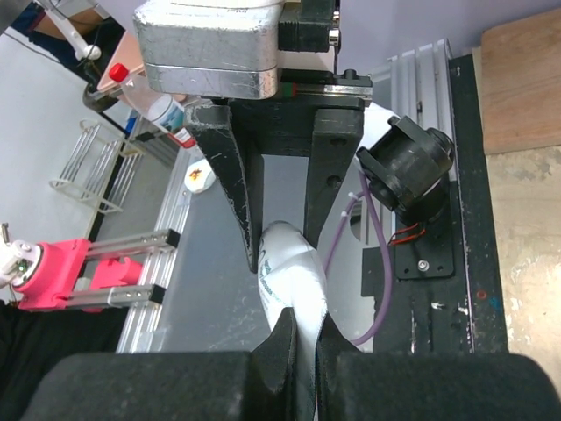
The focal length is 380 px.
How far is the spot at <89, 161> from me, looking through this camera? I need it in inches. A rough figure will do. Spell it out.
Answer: One hundred two inches.
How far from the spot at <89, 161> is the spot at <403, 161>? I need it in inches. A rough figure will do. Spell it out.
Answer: One hundred three inches.
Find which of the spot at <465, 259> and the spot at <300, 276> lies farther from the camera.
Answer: The spot at <465, 259>.
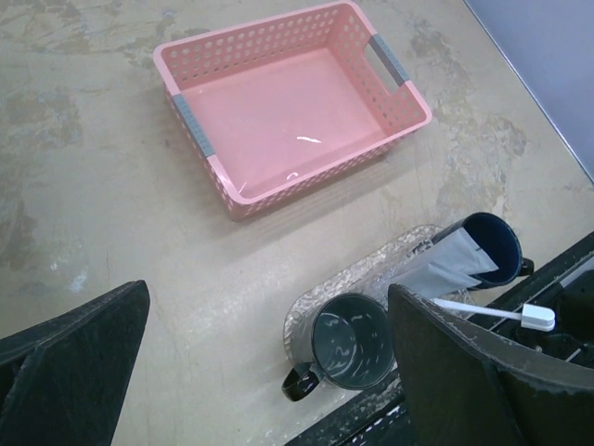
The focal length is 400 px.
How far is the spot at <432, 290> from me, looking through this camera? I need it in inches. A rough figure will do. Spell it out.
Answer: Fifteen inches.
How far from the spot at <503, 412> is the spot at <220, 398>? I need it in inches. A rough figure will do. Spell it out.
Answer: Fifteen inches.
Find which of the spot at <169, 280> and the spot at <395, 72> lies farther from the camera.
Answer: The spot at <395, 72>.
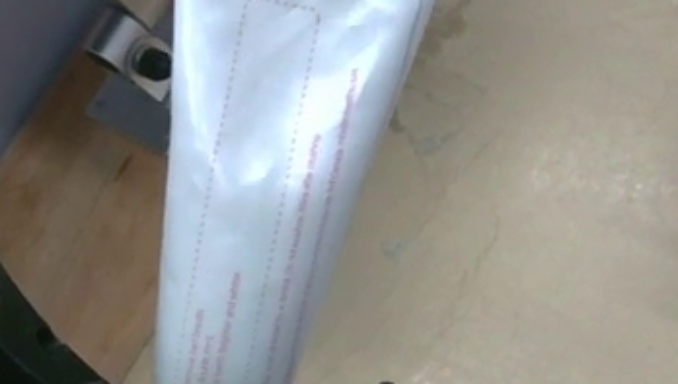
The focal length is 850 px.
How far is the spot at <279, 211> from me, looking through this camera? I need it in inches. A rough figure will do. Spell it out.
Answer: Six inches.
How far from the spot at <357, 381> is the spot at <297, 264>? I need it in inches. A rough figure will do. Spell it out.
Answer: Fourteen inches.
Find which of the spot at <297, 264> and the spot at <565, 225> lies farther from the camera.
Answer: The spot at <565, 225>.
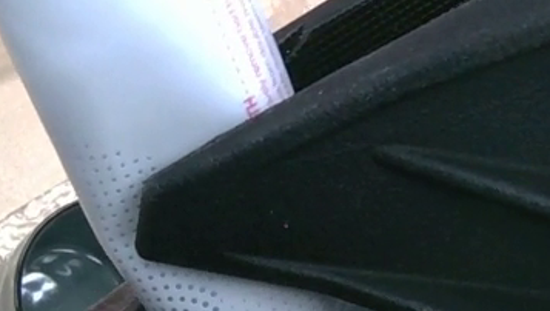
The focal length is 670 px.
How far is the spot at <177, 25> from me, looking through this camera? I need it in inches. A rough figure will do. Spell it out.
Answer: Three inches.
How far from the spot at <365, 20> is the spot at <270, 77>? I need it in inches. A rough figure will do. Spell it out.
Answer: One inch.
